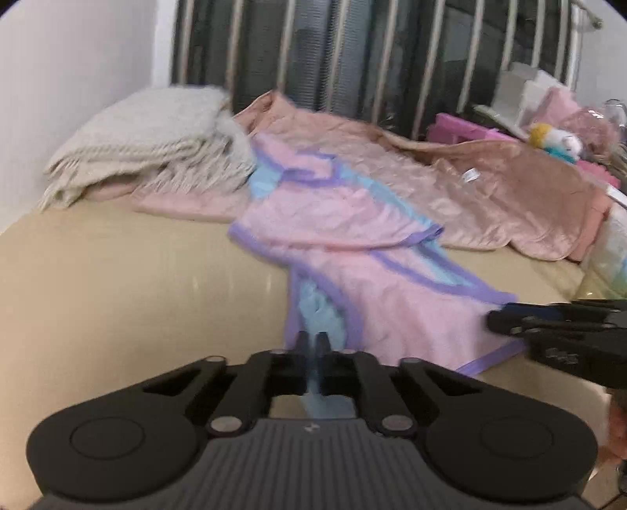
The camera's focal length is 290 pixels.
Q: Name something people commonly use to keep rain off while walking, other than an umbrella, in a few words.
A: A hooded raincoat
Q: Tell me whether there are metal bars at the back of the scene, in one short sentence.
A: Yes, there is a row of vertical metal bars at the back.
Q: The pink garment at x=372, y=298 and the cream blanket at x=157, y=133: which is further from the camera?
A: the cream blanket
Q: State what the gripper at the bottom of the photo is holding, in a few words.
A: Nothing clearly held
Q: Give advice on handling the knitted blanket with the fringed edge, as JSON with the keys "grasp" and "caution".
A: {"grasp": "pinch a thick folded edge and lift slowly", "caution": "avoid snagging the fringe or loose knit"}
